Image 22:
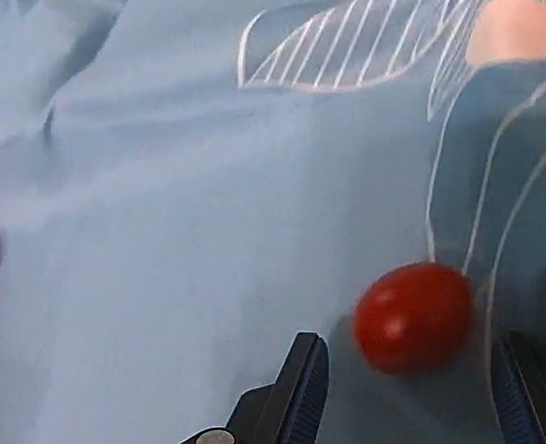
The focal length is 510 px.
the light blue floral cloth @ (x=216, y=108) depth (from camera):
18 centimetres
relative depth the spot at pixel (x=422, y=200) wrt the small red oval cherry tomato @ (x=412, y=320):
3 centimetres
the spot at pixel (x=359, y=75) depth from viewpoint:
16 centimetres
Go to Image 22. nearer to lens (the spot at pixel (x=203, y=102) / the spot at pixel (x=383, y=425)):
The spot at pixel (x=383, y=425)
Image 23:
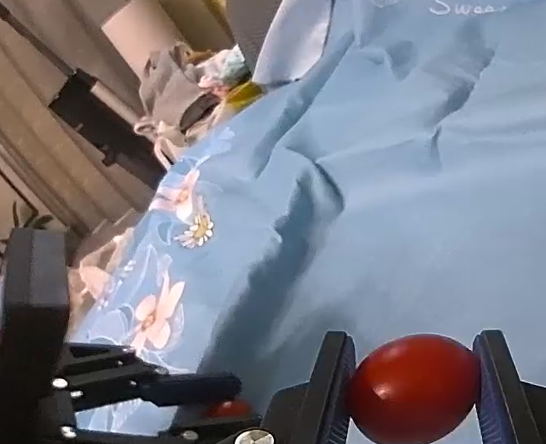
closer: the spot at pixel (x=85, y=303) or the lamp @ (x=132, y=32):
The spot at pixel (x=85, y=303)
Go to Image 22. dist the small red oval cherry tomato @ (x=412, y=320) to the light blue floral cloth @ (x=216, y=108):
10 centimetres
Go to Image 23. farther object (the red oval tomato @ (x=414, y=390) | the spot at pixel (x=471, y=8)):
The spot at pixel (x=471, y=8)
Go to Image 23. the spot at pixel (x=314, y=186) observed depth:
39 centimetres
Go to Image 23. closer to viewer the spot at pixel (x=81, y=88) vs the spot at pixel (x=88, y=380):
The spot at pixel (x=88, y=380)
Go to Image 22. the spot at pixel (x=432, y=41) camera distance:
15 centimetres
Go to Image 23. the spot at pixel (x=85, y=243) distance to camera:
245 centimetres
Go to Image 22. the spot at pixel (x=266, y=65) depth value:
17 centimetres
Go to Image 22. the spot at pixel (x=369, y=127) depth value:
16 centimetres
